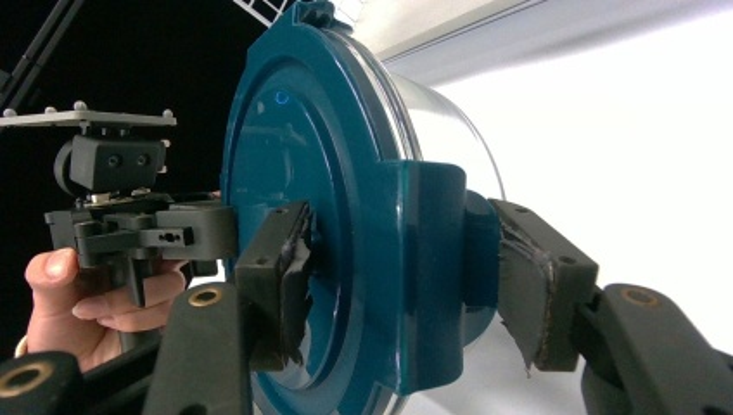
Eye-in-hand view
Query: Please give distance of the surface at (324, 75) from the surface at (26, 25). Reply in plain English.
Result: Somewhere around 114.3 cm.
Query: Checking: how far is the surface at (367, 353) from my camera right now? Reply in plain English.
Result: It's roughly 8.4 cm from the lens.
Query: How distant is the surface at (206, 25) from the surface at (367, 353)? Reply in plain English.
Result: It's about 117.6 cm.
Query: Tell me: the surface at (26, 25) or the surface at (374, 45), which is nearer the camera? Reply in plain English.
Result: The closer one is the surface at (374, 45).
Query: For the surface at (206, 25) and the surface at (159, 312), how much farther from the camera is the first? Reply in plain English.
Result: The surface at (206, 25) is 79.9 cm farther back.
